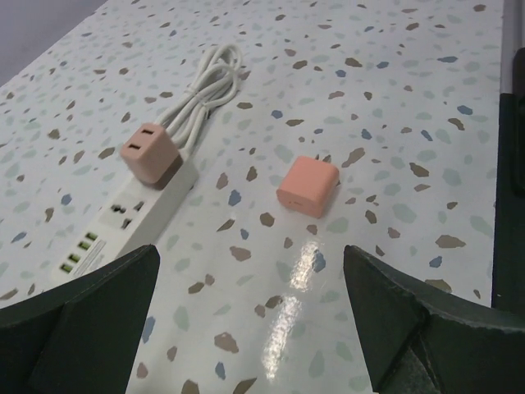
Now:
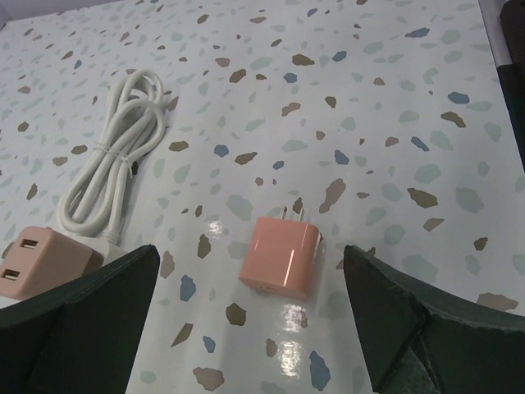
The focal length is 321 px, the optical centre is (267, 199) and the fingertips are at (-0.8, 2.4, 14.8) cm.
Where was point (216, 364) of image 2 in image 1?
[247, 246]
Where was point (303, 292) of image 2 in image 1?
[320, 207]
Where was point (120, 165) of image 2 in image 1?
[200, 107]
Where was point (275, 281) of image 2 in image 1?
[303, 194]
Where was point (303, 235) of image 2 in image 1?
[328, 172]
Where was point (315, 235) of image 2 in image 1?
[336, 175]
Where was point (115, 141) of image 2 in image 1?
[201, 89]
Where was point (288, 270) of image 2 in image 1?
[313, 189]
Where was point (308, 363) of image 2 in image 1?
[312, 255]
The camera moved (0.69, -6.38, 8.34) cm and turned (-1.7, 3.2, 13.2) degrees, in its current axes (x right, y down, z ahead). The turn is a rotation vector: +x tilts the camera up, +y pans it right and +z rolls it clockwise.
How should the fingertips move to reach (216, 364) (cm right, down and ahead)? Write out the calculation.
Same point in image 1: (247, 246)
Lens distortion: small
With the camera's turn undone = (247, 246) rotated by (1.7, -3.2, -13.2) degrees = (239, 242)
Disparity in y = 242 - 364 = -122 px
Pixels from centre = 242 - 199 = 43 px
Depth = (focal length * move down - pixels from centre * move ahead) / disparity = (321 * (-6.38) - 43 * 8.34) / (-122) = (-2047.98 - 358.62) / (-122) = -2406.6 / (-122) = 19.7 cm
Right of the camera = (x - centre x) * depth / focal length = (216 - 267) * 19.7 / 321 = -3.1 cm
Down from the camera = (y - centre y) * depth / focal length = (364 - 199) * 19.7 / 321 = 10.1 cm
Offset = (right, down, depth) - fingertips = (-3.1, 10.1, 19.7) - (-0.8, 2.4, 14.8) = (-2.3, 7.7, 4.9) cm
Would the fingertips close on that exact spot? no
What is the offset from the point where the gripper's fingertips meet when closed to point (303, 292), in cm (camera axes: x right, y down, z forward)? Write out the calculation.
Same point in image 1: (320, 207)
Lens distortion: small
With the camera's turn undone = (320, 207) rotated by (1.7, -3.2, -13.2) degrees = (301, 187)
Disparity in y = 187 - 292 = -105 px
Pixels from centre = 187 - 199 = -12 px
Depth = (focal length * move down - pixels from centre * move ahead) / disparity = (321 * (-6.38) - (-12) * 8.34) / (-105) = (-2047.98 - (-100.08)) / (-105) = -1947.9 / (-105) = 18.6 cm
Right of the camera = (x - centre x) * depth / focal length = (303 - 267) * 18.6 / 321 = 2.1 cm
Down from the camera = (y - centre y) * depth / focal length = (292 - 199) * 18.6 / 321 = 5.4 cm
Offset = (right, down, depth) - fingertips = (2.1, 5.4, 18.6) - (-0.8, 2.4, 14.8) = (2.9, 3.0, 3.8) cm
Would the fingertips close on that exact spot? no
